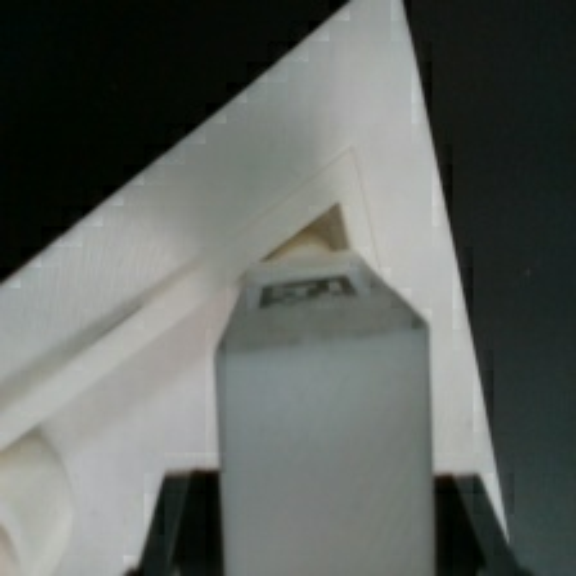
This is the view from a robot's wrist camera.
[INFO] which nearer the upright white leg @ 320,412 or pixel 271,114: the upright white leg @ 320,412
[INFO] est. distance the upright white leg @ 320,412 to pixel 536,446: 12.7 centimetres
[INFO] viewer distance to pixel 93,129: 14.3 centimetres
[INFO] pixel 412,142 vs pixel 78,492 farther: pixel 78,492
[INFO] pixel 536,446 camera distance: 15.1 centimetres
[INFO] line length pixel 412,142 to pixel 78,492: 14.3 centimetres
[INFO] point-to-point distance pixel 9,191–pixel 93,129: 3.5 centimetres
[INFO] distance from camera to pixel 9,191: 14.7 centimetres
